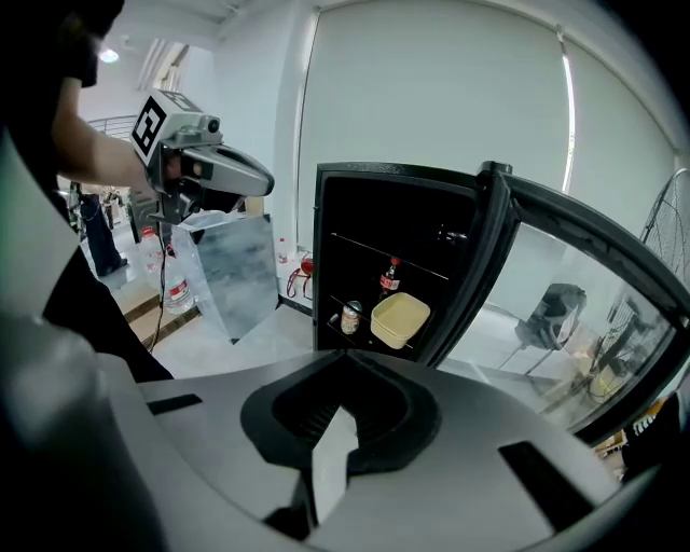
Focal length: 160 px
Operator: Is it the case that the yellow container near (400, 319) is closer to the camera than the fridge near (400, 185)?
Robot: no
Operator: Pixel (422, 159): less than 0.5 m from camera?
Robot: no
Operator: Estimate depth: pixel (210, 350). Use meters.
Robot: 0.936 m
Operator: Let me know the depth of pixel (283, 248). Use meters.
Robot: 1.256 m
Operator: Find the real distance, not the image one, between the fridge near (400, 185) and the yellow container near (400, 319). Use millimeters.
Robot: 344 mm
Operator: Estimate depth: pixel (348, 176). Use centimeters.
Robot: 31.2 cm
